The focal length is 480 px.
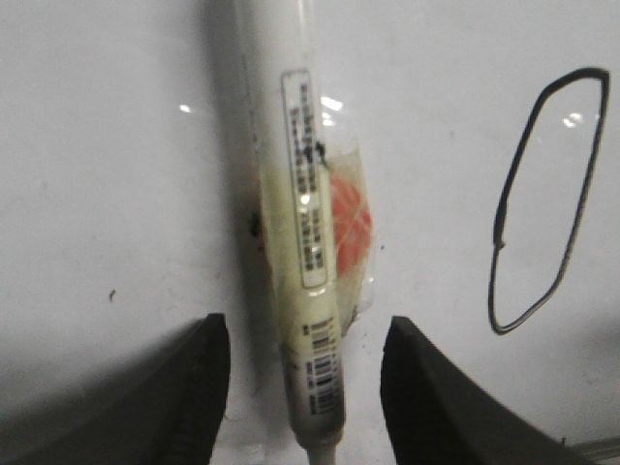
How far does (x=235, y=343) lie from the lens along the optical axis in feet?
0.429

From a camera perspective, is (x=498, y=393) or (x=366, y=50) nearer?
(x=366, y=50)

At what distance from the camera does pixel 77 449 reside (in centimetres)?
6.2

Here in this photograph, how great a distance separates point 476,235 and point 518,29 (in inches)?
2.32

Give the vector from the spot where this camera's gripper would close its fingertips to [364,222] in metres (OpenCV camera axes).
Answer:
(0.015, -0.031, 0.011)

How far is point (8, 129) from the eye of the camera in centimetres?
9.9

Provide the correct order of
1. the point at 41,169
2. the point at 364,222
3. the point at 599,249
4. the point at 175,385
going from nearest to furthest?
the point at 175,385
the point at 41,169
the point at 364,222
the point at 599,249

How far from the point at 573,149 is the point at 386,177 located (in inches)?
2.50

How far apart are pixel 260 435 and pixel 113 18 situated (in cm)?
11.8

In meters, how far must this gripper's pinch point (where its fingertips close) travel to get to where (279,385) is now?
0.031

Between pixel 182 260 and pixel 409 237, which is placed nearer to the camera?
pixel 182 260

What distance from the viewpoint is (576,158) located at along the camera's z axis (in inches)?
5.91

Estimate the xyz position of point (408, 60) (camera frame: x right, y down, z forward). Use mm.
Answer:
(25, -39, 122)

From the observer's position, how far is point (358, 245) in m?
0.125

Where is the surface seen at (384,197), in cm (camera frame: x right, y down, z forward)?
(2.0, -0.4, 13.2)

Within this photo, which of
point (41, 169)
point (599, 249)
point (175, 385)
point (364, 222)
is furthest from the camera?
point (599, 249)

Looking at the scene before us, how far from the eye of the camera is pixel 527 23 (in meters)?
0.130

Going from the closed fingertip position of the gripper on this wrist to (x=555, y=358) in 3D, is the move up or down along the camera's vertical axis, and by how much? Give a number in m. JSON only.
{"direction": "down", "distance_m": 0.020}

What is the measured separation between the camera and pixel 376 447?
159 millimetres

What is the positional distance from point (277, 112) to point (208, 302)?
0.056m

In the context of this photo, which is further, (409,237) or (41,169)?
(409,237)

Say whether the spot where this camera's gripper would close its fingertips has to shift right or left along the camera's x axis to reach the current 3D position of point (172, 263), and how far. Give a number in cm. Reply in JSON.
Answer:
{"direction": "left", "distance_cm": 3.4}

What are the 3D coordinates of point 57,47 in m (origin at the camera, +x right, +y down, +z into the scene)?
(-0.051, -0.033, 0.097)

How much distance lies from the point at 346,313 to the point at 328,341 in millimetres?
20

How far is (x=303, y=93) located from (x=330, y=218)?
0.028 m

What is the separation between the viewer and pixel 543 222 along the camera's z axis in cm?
15.4

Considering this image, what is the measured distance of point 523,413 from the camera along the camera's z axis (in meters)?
0.178
